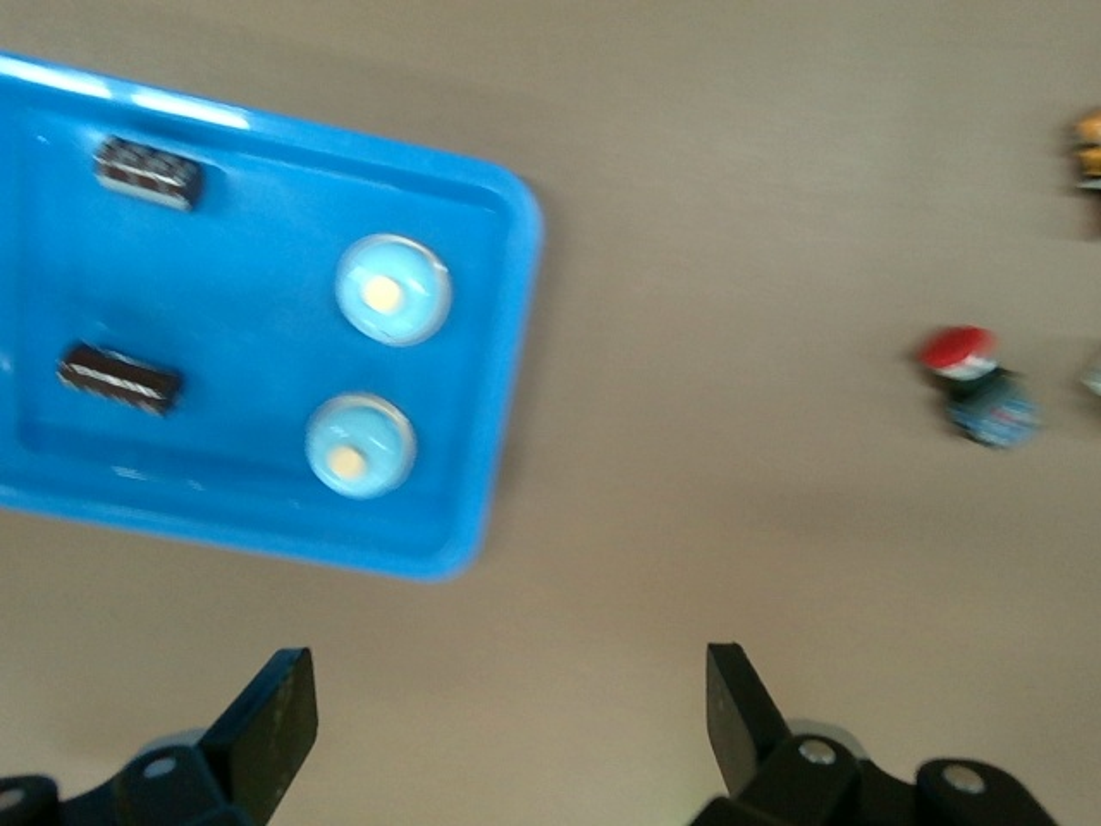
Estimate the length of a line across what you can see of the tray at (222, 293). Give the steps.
Actual span ~ 27.5 cm
Edges: (194, 538), (278, 116)
Span in pixels = sqrt((278 - 194)**2 + (538 - 116)**2) = 430 px
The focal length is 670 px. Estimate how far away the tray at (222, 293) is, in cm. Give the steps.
Depth = focal length * actual span / span in pixels = 670 * 27.5 / 430 = 42.8 cm
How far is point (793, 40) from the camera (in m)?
0.388
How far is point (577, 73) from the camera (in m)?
0.389
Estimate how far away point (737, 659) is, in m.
0.137
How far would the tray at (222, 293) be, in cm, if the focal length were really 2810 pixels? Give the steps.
Depth = focal length * actual span / span in pixels = 2810 * 27.5 / 430 = 179.7 cm
